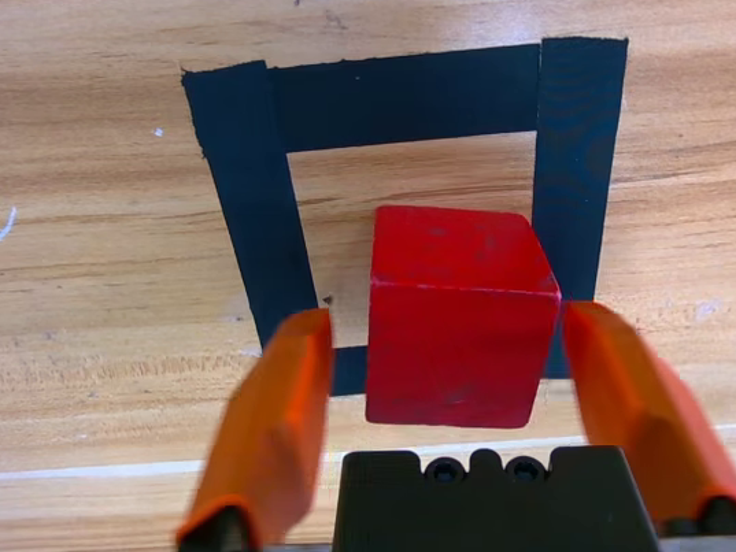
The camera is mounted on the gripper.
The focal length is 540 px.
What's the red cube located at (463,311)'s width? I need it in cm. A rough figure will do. approx. 4 cm
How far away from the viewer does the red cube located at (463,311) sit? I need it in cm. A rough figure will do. approx. 11 cm
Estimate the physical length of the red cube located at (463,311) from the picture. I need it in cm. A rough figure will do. approx. 5 cm
